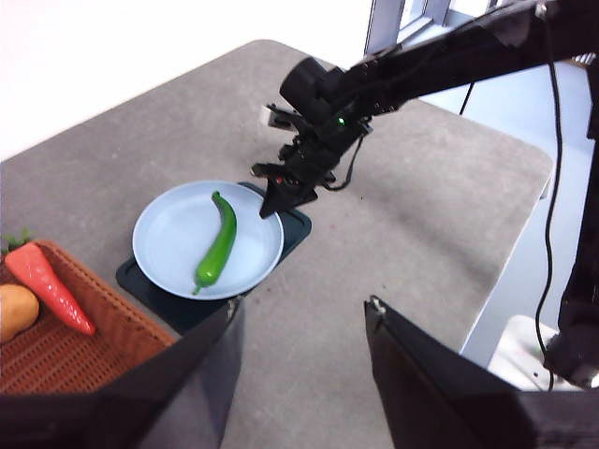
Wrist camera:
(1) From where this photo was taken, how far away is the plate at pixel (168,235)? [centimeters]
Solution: Around 64.4 centimeters.
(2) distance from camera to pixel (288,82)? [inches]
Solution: It's roughly 19.4 inches from the lens.
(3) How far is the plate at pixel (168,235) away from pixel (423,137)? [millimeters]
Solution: approx 545 millimeters
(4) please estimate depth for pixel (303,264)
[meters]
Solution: 0.632 meters.
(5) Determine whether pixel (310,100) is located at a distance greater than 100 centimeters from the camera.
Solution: nope
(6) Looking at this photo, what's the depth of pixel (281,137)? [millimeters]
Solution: Roughly 842 millimeters from the viewpoint.
